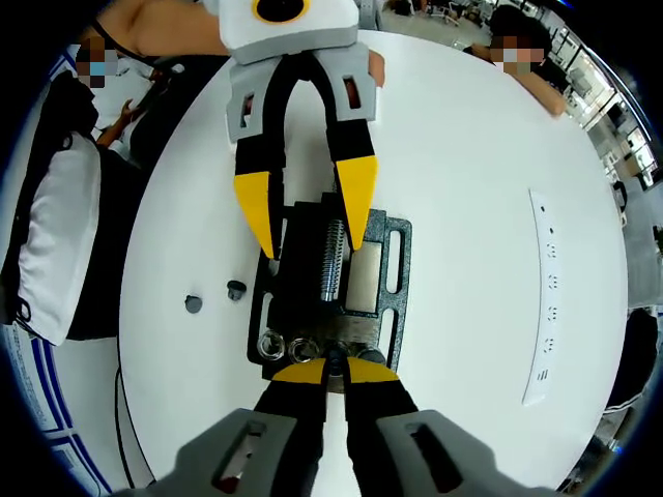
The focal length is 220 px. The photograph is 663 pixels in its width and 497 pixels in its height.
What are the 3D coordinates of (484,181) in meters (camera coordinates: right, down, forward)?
(0.181, -0.090, 0.210)

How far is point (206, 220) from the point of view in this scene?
214 millimetres

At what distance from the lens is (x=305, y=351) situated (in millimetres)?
136

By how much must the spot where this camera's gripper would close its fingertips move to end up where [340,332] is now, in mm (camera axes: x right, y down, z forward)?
(0, -10, 17)

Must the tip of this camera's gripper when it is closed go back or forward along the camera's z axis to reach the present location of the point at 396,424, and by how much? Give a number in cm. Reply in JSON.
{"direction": "back", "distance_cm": 7.6}

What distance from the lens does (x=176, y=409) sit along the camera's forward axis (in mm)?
164

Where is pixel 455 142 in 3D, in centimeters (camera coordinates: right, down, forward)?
(15.4, -14.5, 22.2)

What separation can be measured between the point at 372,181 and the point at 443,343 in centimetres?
16.1

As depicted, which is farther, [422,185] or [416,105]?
[416,105]

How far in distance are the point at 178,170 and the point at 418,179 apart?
1.023 ft

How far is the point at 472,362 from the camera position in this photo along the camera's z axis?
6.66 inches

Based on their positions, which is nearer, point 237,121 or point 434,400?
point 237,121

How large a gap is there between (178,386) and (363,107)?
1.023ft

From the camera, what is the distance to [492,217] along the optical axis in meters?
0.200

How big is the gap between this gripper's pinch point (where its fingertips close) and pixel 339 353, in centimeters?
0.4

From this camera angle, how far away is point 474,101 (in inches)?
9.54

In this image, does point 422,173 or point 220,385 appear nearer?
point 220,385

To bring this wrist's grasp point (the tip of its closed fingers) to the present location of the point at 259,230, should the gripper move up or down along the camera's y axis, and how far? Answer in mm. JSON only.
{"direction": "up", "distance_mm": 76}

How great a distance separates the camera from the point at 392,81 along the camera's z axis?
25.1cm

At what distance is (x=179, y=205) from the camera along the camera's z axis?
221mm

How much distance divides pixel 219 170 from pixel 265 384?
0.245m

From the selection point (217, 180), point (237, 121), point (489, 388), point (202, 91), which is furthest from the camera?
point (202, 91)

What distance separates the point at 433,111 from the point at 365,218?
0.250m

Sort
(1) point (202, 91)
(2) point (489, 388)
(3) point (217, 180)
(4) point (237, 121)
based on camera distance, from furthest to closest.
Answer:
(1) point (202, 91) > (3) point (217, 180) > (2) point (489, 388) > (4) point (237, 121)

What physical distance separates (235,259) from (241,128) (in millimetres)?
133

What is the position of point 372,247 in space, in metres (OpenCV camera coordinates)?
(0.030, -0.006, 0.174)

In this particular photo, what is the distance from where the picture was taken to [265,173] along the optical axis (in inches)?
4.18
